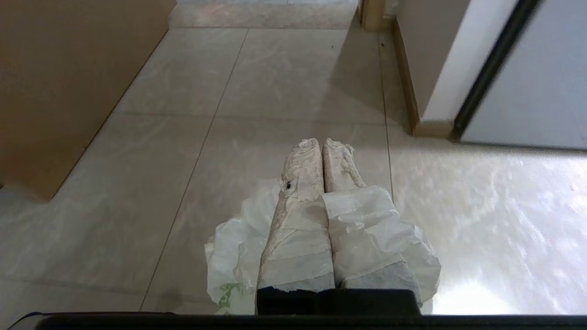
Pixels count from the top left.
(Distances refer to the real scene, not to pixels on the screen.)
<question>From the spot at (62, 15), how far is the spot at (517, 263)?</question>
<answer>roughly 142.4 centimetres</answer>
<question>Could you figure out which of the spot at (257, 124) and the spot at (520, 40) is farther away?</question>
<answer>The farther one is the spot at (257, 124).</answer>
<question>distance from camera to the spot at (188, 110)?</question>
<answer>Depth: 109.6 centimetres.</answer>
